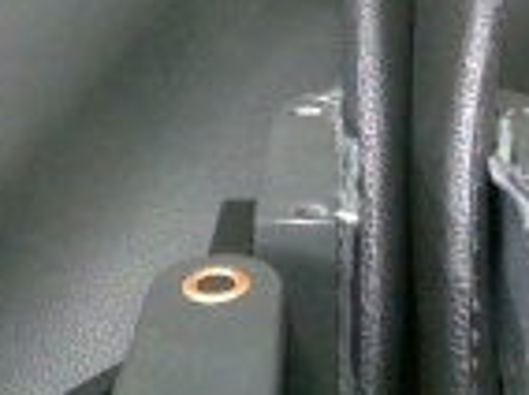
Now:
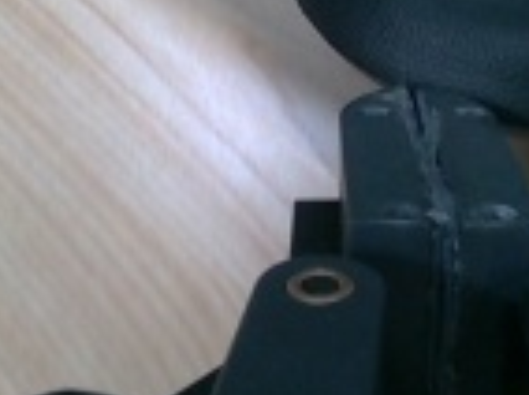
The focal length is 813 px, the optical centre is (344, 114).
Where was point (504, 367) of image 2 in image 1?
on the gripper
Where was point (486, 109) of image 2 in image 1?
on the gripper
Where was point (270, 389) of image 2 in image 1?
on the gripper
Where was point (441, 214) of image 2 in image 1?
on the gripper
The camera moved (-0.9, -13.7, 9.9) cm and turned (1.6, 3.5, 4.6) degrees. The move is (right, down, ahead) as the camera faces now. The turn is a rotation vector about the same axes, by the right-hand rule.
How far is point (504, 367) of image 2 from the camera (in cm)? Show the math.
Match in image 1: it moves with the camera, so can't triangulate
Depth: about 7.8 cm
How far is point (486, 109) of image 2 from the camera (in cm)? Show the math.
Match in image 1: it moves with the camera, so can't triangulate
Depth: about 9.6 cm
